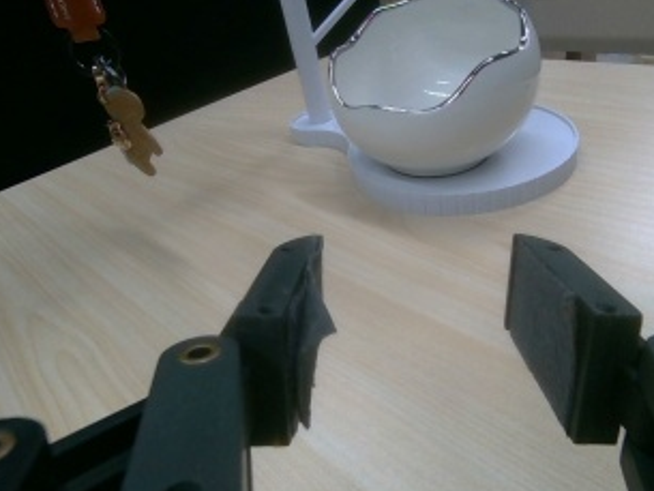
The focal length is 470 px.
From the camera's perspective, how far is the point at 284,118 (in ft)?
1.595

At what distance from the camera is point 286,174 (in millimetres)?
377

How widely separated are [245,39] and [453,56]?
2.009 feet

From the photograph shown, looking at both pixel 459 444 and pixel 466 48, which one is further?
pixel 466 48

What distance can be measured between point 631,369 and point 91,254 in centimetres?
33.8

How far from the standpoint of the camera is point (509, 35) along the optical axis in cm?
27.8

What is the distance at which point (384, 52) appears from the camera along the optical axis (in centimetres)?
32.8

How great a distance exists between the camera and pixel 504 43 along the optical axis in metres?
0.287

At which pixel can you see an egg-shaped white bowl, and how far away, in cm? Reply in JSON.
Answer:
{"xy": [436, 73], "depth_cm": 33.1}

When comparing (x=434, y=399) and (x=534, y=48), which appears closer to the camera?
(x=434, y=399)

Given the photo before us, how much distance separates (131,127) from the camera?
286mm

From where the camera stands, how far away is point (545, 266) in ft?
0.270

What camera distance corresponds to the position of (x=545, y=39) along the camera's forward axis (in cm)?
145.8

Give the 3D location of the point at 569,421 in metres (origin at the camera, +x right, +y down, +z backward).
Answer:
(0.041, 0.030, -0.074)

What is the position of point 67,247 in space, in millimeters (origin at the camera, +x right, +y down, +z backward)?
(-182, 1, -348)

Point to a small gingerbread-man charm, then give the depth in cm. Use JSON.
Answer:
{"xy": [131, 131], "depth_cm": 28.7}

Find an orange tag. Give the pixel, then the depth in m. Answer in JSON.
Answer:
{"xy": [71, 5], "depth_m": 0.249}

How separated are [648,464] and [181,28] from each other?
2.705 feet

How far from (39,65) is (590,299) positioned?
2.474 ft

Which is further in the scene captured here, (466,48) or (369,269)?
(466,48)
